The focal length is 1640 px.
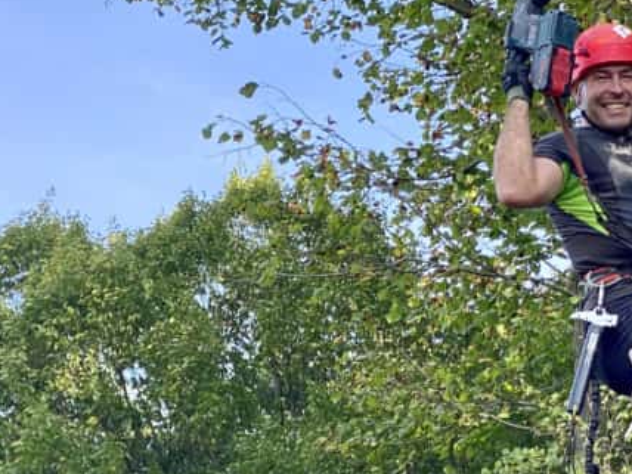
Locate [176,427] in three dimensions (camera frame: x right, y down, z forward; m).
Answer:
(-2.03, 2.77, 23.72)

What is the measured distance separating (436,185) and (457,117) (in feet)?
2.32

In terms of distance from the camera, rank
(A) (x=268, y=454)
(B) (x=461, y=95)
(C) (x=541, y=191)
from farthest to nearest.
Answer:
1. (A) (x=268, y=454)
2. (B) (x=461, y=95)
3. (C) (x=541, y=191)

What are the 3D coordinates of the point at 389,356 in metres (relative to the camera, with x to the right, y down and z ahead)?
(0.71, 1.16, 15.76)

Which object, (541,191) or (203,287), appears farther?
(203,287)

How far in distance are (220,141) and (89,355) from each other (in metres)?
10.8

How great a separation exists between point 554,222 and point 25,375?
18.9 m

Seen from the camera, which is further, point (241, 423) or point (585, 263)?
point (241, 423)

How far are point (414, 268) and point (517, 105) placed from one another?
7798 millimetres

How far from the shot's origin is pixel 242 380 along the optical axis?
24031mm

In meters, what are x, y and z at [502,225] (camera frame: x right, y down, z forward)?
(1.49, -0.09, 13.04)

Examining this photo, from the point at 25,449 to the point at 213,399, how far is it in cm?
272

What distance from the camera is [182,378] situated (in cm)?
2355

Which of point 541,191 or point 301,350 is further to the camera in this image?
point 301,350

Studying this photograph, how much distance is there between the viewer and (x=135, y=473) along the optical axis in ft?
77.5

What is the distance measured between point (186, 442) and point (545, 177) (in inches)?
713

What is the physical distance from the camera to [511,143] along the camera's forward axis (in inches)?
232

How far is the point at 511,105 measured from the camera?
5889mm

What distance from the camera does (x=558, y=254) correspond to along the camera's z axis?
13.4m

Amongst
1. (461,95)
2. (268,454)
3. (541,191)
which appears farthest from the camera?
(268,454)

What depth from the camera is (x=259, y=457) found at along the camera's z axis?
72.0 feet

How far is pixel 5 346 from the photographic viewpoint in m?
24.9

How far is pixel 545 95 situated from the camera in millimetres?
5895
